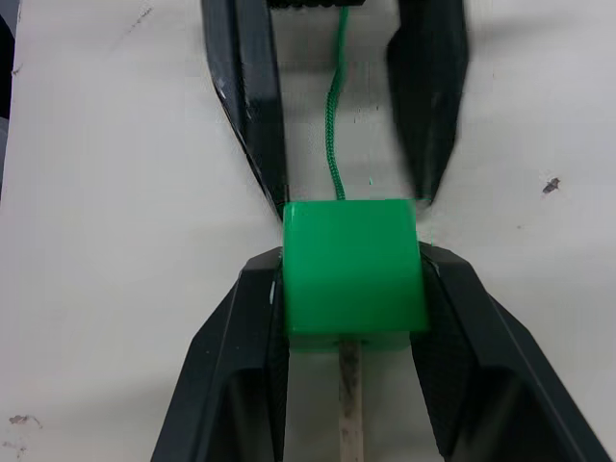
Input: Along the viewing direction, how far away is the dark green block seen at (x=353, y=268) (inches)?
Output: approximately 2.9 in
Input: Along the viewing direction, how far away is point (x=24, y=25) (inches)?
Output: approximately 5.6 in
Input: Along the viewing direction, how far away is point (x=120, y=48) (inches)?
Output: approximately 5.4 in
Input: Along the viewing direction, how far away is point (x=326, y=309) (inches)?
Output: approximately 2.9 in
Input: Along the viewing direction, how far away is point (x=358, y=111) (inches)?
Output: approximately 4.8 in
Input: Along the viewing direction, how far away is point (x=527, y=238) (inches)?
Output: approximately 4.2 in
